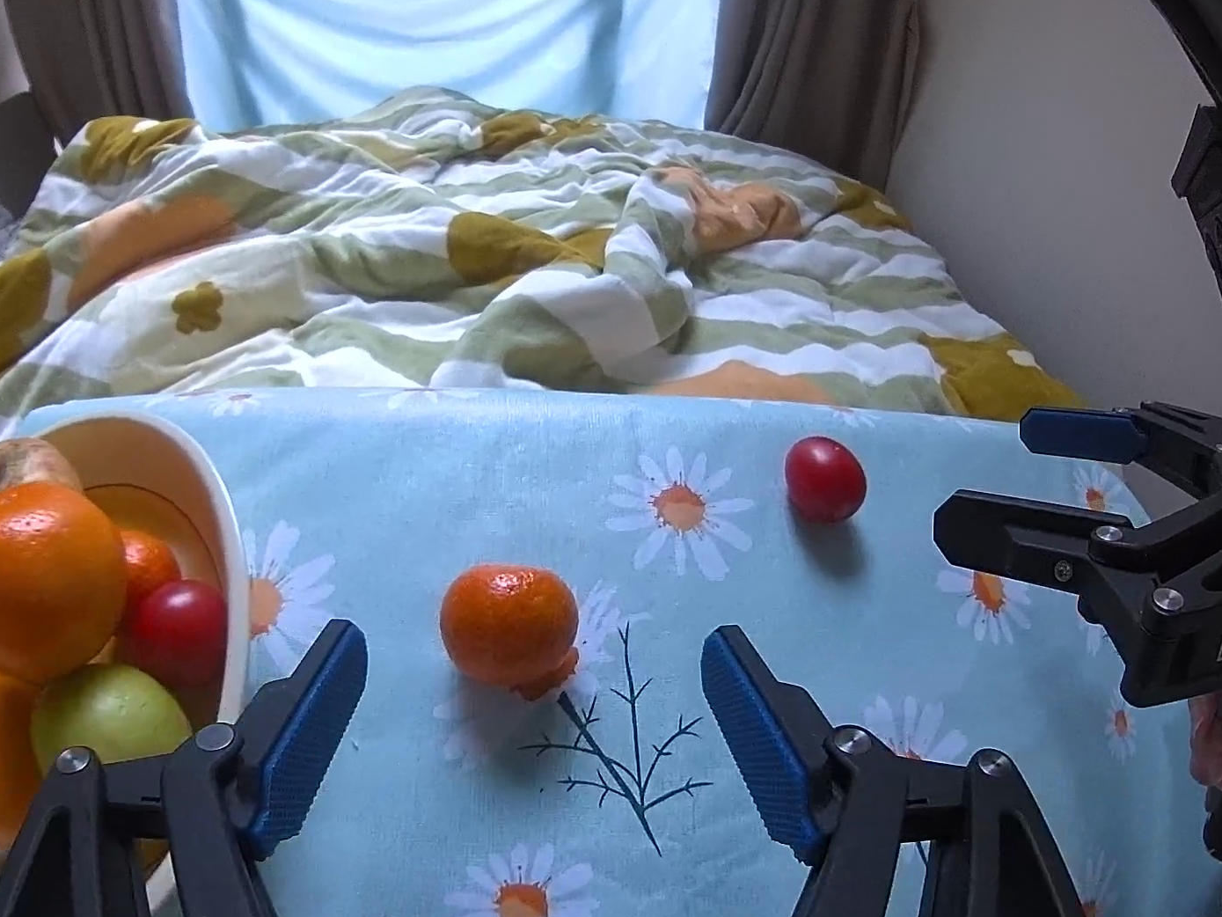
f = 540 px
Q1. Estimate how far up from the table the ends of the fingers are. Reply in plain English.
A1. I'd estimate 34 mm.

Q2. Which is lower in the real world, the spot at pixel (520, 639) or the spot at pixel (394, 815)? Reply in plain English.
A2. The spot at pixel (394, 815) is lower.

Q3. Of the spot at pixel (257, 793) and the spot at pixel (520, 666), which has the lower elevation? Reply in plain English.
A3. It's the spot at pixel (520, 666).

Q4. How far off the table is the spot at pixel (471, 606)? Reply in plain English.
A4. Its height is 31 mm.

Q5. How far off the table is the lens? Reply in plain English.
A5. The camera is at 161 mm.

